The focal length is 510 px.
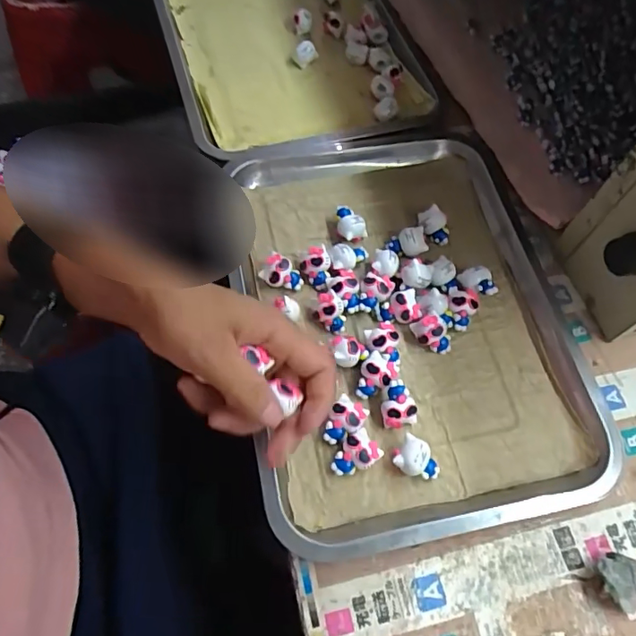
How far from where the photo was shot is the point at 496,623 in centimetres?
33.5

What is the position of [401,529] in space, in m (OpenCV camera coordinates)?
(0.055, 0.139, 0.338)

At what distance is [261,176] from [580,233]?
0.280m

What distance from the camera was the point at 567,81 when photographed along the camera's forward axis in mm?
536

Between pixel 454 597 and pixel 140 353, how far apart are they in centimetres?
37.0

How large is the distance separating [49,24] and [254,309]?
103.6cm

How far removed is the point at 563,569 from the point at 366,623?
0.462 feet

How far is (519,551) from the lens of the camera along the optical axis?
0.355m

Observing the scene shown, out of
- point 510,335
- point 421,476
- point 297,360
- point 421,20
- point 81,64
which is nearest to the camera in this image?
point 297,360

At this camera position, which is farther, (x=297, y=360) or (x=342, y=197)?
(x=342, y=197)

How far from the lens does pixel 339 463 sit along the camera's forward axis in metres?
0.360

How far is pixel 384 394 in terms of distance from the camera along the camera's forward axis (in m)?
0.392

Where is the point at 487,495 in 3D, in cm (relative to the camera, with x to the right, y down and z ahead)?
(12.0, 12.6, 36.4)

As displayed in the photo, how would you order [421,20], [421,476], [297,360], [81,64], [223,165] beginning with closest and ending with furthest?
[297,360] → [421,476] → [223,165] → [421,20] → [81,64]

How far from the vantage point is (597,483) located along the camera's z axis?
1.172 feet

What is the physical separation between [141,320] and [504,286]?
11.81 inches

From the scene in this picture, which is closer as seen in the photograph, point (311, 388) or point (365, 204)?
point (311, 388)

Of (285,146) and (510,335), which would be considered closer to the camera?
(510,335)

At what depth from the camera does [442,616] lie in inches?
13.10

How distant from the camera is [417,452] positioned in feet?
1.172

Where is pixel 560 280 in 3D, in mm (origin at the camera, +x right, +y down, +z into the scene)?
(215, -33, 457)

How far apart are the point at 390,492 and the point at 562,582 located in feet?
0.422

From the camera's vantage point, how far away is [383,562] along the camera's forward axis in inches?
13.65
